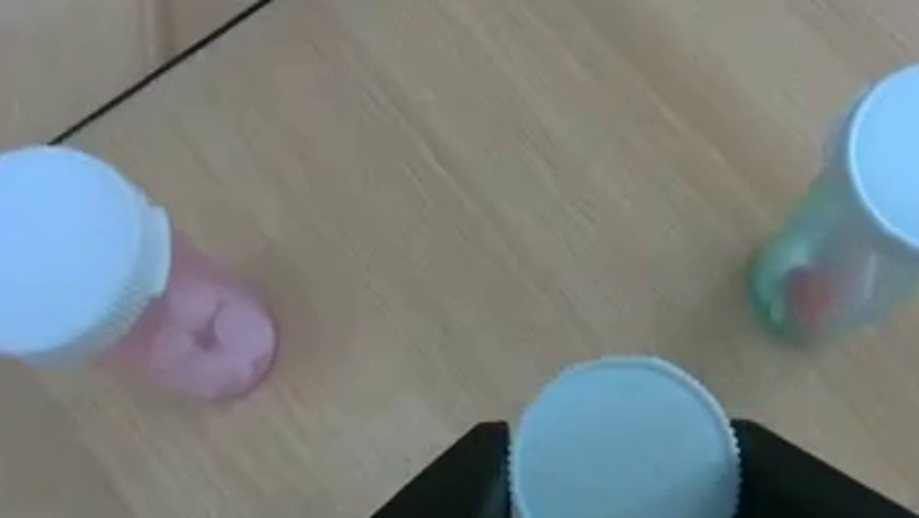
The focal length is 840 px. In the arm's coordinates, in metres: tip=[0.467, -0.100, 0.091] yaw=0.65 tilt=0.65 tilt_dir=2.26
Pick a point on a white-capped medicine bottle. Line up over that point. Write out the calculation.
White-capped medicine bottle: pixel (622, 467)
Going straight down, the gripper lands at: (634, 461)
Offset right in the image ≈ -0.002 m
Offset up in the image ≈ -0.003 m
Image right, in the arm's axes = (cos(yaw), sin(yaw)) = (cos(0.65), sin(0.65)) = (0.796, 0.605)
Image up, in the arm's axes = (-sin(yaw), cos(yaw)) = (-0.605, 0.796)
Move = offset right × image right + offset up × image up = -0.002 × (0.796, 0.605) + (-0.003) × (-0.605, 0.796) = (0.000, -0.004) m
New position = tip + move = (0.467, -0.100) + (0.000, -0.004) = (0.467, -0.104) m
Length of the move = √(0.000² + (-0.004)²) = 0.004 m
Lined up before moving (within 0.02 m)? 0.004 < 0.02, so yes
